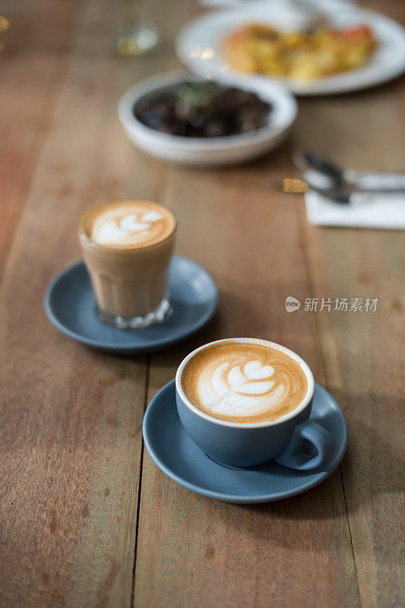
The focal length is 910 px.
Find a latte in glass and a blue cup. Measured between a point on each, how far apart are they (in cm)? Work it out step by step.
Latte in glass: at (129, 260), depth ≈ 70.5 cm
Blue cup: at (259, 435), depth ≈ 57.7 cm
Offset in the image plane ≈ 14.9 cm
Depth offset = 70.5 − 57.7 = 12.8 cm
Total distance = √(offset in the image plane² + depth offset²) = √(14.9² + 12.8²) = 19.6 cm
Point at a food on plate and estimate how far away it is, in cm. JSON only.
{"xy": [298, 51], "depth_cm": 124.4}
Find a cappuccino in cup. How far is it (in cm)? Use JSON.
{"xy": [250, 404], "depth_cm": 59.5}
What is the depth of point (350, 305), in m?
0.784
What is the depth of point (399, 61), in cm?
124.1
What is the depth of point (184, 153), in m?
0.972
